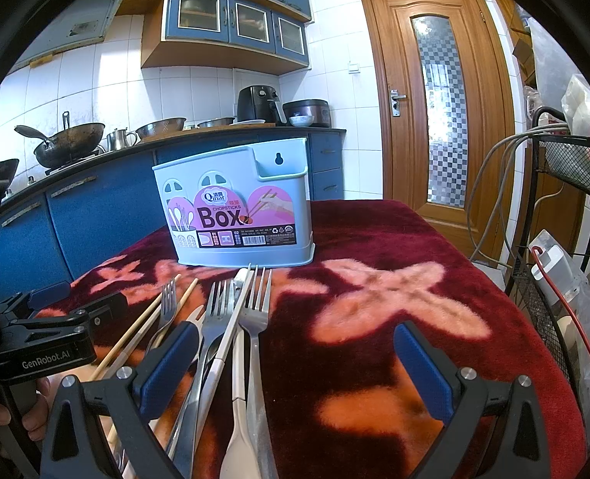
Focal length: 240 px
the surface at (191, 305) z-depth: 198 millimeters.
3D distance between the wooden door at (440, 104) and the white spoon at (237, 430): 1606 millimeters.
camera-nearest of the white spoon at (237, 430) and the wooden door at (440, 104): The white spoon.
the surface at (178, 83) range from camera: 1027 millimeters.
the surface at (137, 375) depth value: 57 millimeters.
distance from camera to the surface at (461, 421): 39 millimeters.
